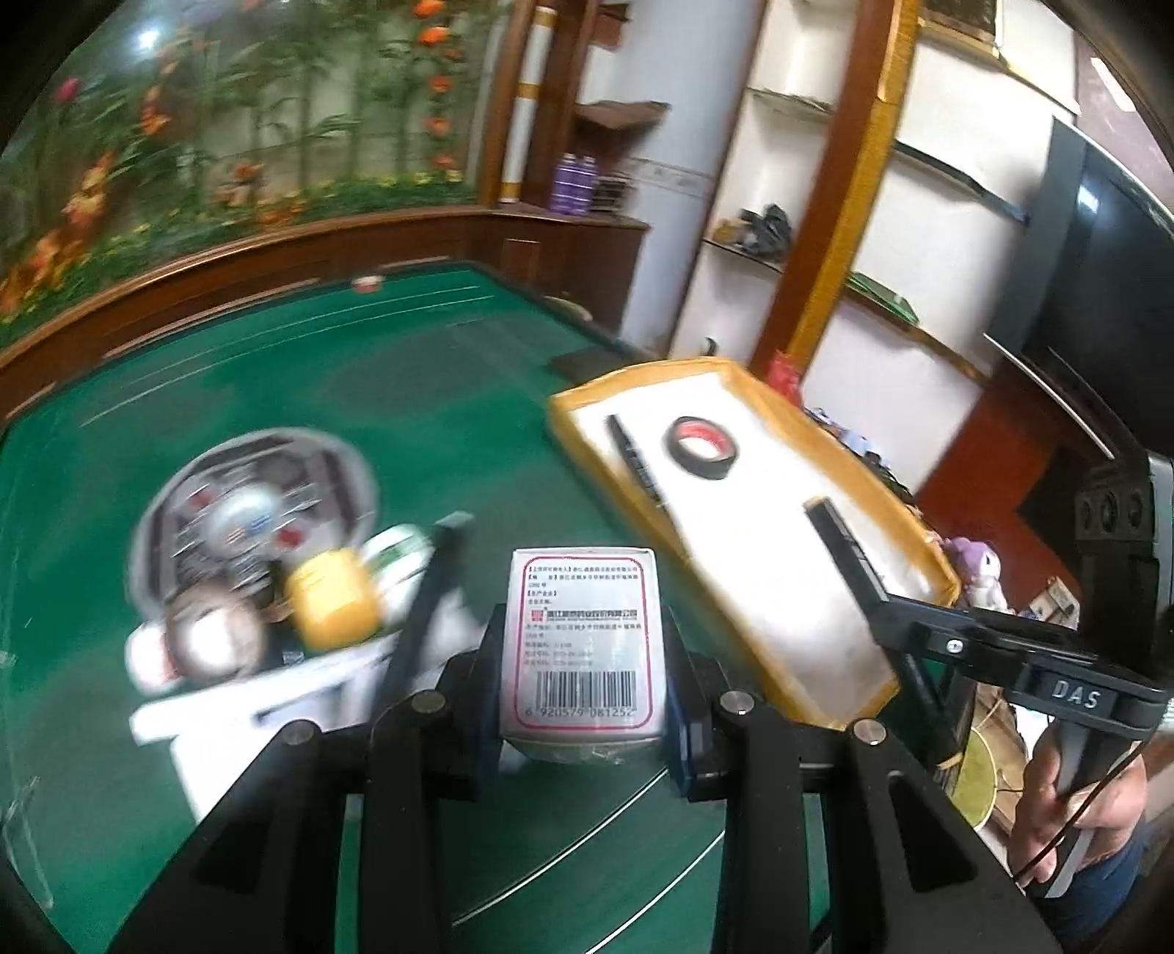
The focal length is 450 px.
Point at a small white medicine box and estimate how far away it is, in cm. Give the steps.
Pixel: (584, 646)
Endpoints: (502, 655), (663, 655)
Size in the image = 663 - 502 = 161 px
Actual size ≈ 3.3 cm
Distance = focal length × actual size / size in the image = 450 × 3.3 / 161 = 9.2 cm
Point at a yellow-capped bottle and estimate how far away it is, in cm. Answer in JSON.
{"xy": [334, 606], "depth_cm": 17.2}
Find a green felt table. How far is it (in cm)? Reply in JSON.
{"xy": [441, 412], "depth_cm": 34.4}
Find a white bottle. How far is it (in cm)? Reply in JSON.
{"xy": [397, 551], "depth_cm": 20.4}
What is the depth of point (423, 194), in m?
1.053
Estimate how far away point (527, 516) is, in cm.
28.2
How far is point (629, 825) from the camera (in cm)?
16.0
